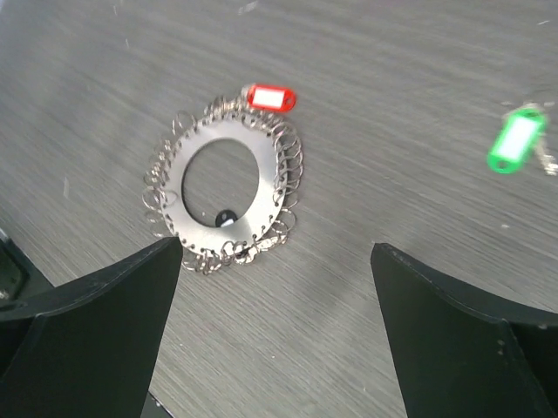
Q1. Which edge of the image, right or left, is the green-tagged key at x=524, y=128 closer to than the gripper is?
A1. right

Q2. If the green-tagged key at x=524, y=128 were shoved to the left across the picture, would it head toward the edge or the middle?
A2. the middle

